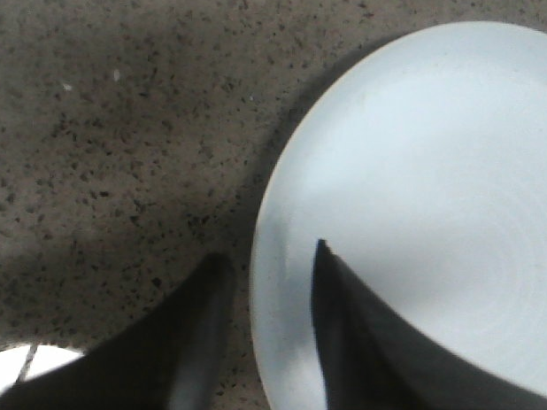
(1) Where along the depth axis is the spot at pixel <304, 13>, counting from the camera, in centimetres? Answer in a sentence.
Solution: The z-distance from the camera to the spot at pixel <304, 13> is 15.6 cm.
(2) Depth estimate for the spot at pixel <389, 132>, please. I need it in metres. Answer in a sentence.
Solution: From the viewpoint of this photo, the spot at pixel <389, 132> is 0.158 m away.
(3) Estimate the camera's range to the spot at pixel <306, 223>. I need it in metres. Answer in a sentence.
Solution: The spot at pixel <306, 223> appears at a camera distance of 0.150 m.
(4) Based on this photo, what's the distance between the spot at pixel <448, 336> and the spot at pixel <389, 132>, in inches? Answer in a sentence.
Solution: The 3D distance between the spot at pixel <448, 336> and the spot at pixel <389, 132> comes to 3.2 in.
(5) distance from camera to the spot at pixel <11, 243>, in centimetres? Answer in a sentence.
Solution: Relative to the camera, the spot at pixel <11, 243> sits at a depth of 13.3 cm.
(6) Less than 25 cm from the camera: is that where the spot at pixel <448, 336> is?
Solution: Yep.
